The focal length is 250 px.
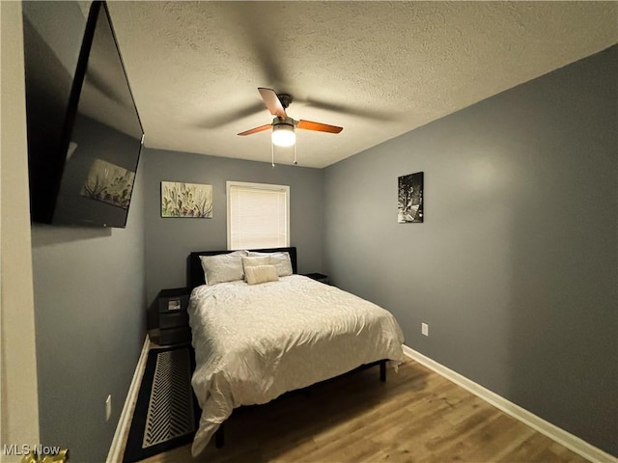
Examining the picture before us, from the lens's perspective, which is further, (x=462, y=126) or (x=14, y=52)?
(x=462, y=126)

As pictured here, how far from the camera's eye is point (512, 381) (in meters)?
1.91

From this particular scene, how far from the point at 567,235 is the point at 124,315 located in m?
3.24

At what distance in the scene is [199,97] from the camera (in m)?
1.99

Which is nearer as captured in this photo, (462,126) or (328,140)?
(462,126)

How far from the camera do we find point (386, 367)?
247 centimetres

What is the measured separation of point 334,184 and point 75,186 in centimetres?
347

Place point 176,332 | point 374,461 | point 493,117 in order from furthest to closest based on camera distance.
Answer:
point 176,332
point 493,117
point 374,461

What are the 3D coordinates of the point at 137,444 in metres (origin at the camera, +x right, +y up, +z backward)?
(-1.14, -1.41, -1.63)

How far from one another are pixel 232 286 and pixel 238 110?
1.93 metres

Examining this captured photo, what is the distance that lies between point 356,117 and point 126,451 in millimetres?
3121

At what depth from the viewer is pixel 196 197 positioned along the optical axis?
3.47 metres

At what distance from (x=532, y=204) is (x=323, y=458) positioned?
7.36ft

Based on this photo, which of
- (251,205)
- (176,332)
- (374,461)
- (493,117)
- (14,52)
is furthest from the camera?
(251,205)

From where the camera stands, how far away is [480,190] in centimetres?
211

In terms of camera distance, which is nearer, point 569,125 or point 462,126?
point 569,125

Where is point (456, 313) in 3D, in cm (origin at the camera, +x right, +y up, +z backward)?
(138, -77, -231)

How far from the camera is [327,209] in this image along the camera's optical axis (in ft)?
14.0

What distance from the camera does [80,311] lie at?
3.71 ft

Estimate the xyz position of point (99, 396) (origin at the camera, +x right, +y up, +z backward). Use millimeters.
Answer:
(-1115, -883, -1312)

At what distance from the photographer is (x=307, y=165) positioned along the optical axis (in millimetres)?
4219

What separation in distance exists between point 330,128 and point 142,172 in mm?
2474

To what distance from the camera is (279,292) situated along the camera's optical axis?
2736mm
